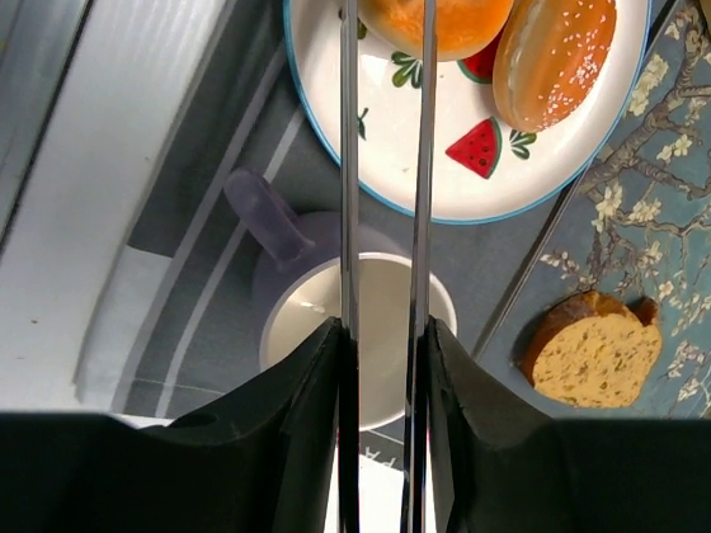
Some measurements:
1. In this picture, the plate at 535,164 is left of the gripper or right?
Right
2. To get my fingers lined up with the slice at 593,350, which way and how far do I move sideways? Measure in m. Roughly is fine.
0.14 m to the right
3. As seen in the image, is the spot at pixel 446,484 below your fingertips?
Yes
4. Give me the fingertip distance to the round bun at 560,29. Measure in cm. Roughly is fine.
18 cm
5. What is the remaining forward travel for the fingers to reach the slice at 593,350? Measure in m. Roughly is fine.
0.10 m
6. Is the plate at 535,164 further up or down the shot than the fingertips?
Up
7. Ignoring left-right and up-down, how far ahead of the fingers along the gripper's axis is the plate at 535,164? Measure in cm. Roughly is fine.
16 cm
